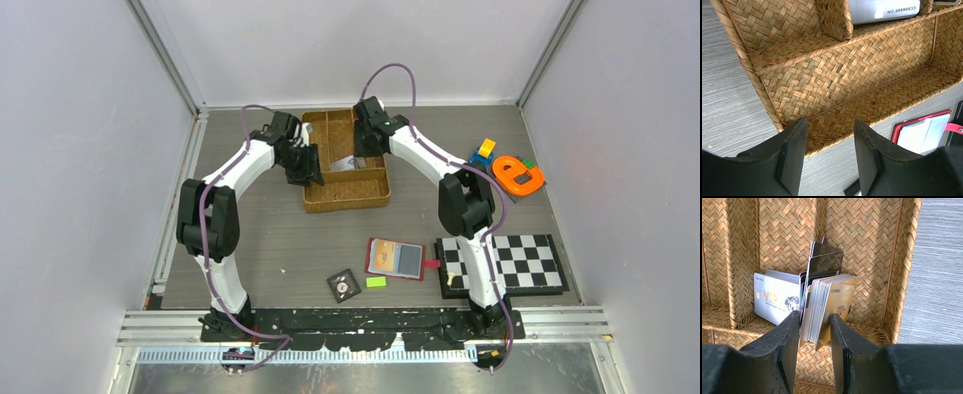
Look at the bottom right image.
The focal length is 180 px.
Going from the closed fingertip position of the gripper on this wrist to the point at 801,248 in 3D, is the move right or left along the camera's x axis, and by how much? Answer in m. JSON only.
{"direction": "left", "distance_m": 0.023}

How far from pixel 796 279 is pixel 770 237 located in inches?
2.68

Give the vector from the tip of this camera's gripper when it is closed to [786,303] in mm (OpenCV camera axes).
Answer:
(-35, -9, 38)

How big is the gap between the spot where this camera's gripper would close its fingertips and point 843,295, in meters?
0.04

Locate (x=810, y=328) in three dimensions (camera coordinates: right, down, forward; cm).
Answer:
(-1.8, 2.7, 14.3)

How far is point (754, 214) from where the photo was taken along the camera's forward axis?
198 millimetres

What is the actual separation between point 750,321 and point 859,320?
0.430ft

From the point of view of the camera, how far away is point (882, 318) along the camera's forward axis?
8.38 inches

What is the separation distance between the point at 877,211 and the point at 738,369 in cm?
20.2

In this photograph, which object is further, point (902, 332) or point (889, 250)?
point (902, 332)

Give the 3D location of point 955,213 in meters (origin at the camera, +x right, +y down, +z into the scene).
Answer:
(0.126, -0.085, 0.191)

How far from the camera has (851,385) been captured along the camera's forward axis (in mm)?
63

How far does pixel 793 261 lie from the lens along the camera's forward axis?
0.707 ft

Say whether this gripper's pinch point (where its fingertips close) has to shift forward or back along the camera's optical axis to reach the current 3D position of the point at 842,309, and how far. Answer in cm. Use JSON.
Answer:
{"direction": "forward", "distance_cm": 2.7}

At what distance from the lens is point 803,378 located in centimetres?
25.8

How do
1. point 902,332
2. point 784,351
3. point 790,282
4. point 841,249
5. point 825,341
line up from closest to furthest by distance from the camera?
point 784,351 → point 825,341 → point 790,282 → point 841,249 → point 902,332

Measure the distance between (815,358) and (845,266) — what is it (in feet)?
0.44

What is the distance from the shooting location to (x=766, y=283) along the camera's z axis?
19.4 centimetres

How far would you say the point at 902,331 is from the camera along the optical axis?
226mm

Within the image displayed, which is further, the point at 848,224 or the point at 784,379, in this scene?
the point at 848,224

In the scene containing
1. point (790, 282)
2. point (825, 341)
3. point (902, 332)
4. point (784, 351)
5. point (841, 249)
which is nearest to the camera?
point (784, 351)

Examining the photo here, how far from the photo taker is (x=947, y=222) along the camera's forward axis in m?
0.19

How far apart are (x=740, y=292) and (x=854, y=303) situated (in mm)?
130

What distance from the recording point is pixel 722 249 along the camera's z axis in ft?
0.70

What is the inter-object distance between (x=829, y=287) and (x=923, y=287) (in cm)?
12.9

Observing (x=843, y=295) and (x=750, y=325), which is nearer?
(x=843, y=295)

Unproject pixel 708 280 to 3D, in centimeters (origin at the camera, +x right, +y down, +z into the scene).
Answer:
(-16.4, -2.0, 22.0)
